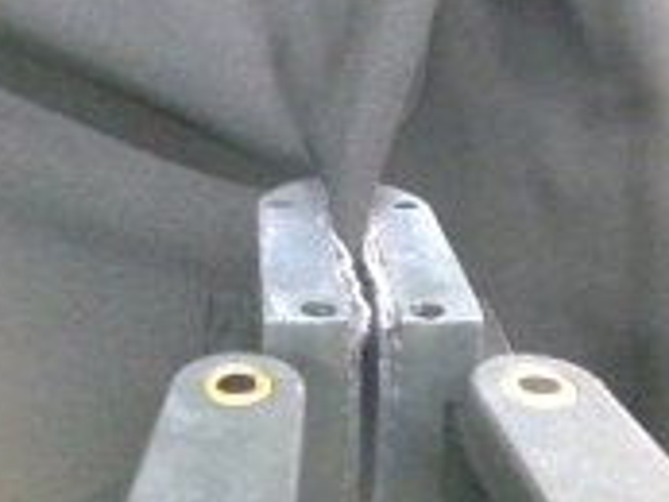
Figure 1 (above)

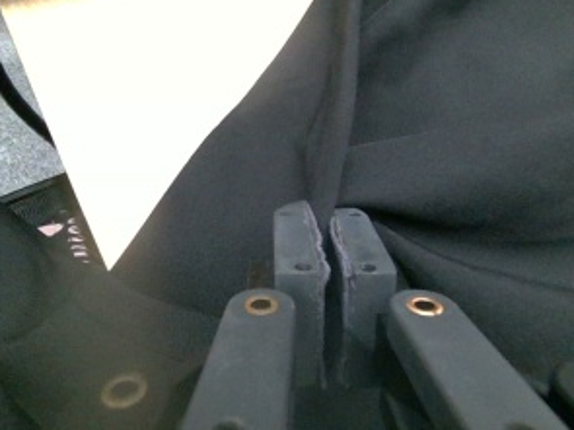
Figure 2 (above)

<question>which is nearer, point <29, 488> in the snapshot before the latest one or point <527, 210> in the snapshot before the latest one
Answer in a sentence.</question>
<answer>The closer one is point <29, 488> in the snapshot before the latest one.</answer>
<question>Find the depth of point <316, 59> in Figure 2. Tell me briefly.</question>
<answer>Approximately 18.8 centimetres.</answer>
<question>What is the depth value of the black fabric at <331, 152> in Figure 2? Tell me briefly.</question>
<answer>Close to 15.9 centimetres.</answer>
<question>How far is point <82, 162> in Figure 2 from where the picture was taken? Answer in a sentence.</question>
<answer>I'd estimate 17.0 centimetres.</answer>
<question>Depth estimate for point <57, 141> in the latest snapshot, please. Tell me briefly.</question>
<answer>Roughly 17.5 centimetres from the viewpoint.</answer>
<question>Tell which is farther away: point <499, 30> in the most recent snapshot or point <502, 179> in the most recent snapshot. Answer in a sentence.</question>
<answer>Point <499, 30> in the most recent snapshot is farther.</answer>
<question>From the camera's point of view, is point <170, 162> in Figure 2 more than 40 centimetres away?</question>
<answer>no</answer>
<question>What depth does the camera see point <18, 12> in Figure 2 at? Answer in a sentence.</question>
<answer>Point <18, 12> in Figure 2 sits about 21.6 centimetres away.</answer>
